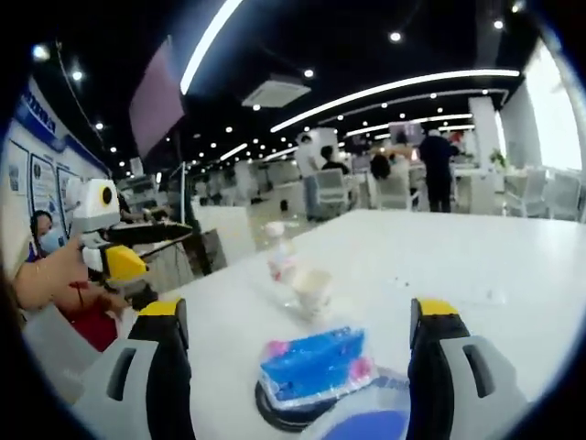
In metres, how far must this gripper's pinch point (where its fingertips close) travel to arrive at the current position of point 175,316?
0.09

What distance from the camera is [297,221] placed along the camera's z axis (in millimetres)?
4160

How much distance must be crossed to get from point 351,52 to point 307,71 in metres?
0.82

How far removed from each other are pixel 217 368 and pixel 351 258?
44.3 cm

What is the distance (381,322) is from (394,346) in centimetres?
5.9

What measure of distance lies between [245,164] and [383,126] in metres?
4.01

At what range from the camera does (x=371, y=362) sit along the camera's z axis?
0.605 ft

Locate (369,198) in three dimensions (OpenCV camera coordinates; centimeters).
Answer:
(137.5, -33.9, 351.6)

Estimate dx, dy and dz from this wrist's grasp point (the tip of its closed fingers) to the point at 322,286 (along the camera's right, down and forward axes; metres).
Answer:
(0.030, 0.058, 0.171)

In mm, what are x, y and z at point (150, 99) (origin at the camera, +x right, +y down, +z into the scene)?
(-577, -460, 495)

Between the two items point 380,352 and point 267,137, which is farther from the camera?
point 267,137

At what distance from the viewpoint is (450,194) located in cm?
186.4

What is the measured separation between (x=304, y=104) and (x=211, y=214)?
3436 millimetres

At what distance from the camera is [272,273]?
36.1 centimetres

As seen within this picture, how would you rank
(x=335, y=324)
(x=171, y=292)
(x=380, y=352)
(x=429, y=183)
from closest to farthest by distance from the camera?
1. (x=380, y=352)
2. (x=335, y=324)
3. (x=171, y=292)
4. (x=429, y=183)

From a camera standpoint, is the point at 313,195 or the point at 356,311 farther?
the point at 313,195

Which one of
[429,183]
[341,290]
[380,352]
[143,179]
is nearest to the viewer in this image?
[380,352]

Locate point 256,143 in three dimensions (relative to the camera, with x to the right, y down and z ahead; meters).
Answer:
(-1.089, -1.967, 4.926)

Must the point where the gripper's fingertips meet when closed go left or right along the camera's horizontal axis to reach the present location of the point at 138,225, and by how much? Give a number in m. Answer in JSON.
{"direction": "left", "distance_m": 0.237}

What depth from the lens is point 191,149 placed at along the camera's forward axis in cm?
437.5

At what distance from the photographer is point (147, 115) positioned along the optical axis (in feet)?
1.79

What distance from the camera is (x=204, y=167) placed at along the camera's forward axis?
451.8 cm

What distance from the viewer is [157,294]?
435 millimetres

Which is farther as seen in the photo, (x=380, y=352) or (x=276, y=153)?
(x=276, y=153)

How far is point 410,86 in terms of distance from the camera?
11.140 ft

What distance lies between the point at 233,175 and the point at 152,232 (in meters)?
4.96

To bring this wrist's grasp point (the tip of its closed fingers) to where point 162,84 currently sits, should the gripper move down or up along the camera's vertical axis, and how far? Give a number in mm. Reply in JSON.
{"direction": "up", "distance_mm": 508}
